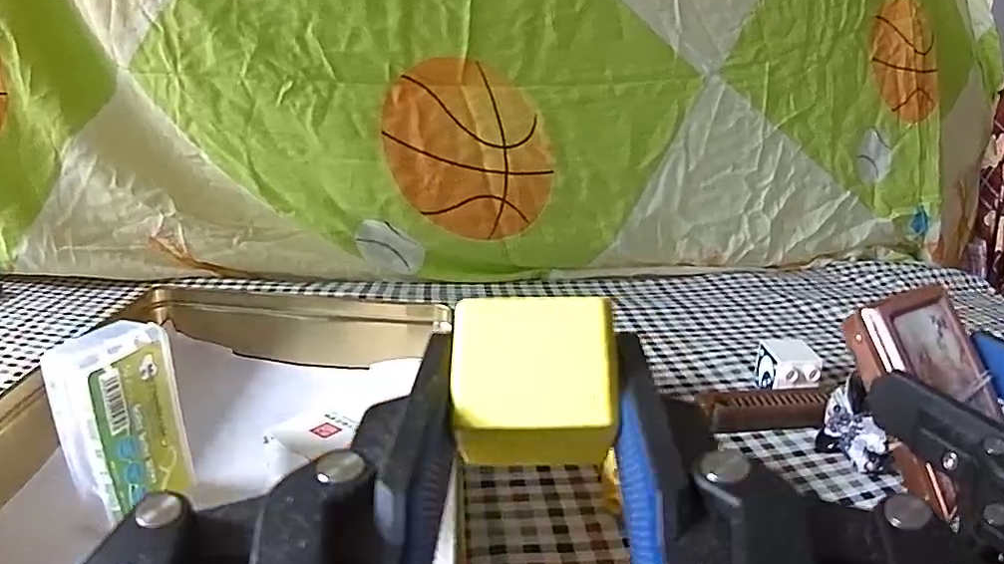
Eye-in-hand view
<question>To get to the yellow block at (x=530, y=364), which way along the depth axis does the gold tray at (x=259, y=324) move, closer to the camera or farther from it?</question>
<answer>closer</answer>
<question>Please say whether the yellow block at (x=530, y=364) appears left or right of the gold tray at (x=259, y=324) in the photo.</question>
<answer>right</answer>
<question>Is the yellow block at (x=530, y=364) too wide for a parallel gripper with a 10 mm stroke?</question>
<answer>yes</answer>
